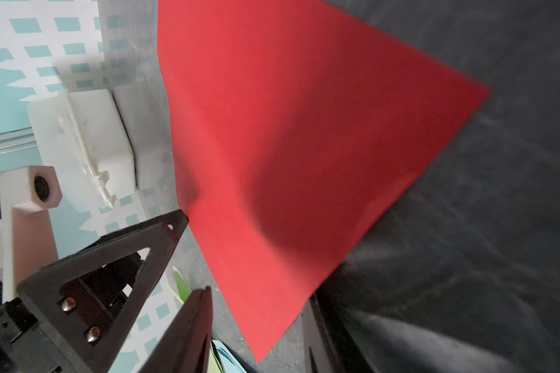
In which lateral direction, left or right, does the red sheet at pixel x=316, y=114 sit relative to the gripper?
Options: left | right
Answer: right
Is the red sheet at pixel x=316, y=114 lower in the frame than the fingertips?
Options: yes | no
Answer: no
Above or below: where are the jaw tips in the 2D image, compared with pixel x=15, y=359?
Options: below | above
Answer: above
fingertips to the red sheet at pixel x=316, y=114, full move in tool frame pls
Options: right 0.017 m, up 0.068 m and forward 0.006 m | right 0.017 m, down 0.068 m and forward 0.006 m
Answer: right 0.017 m, up 0.068 m and forward 0.006 m
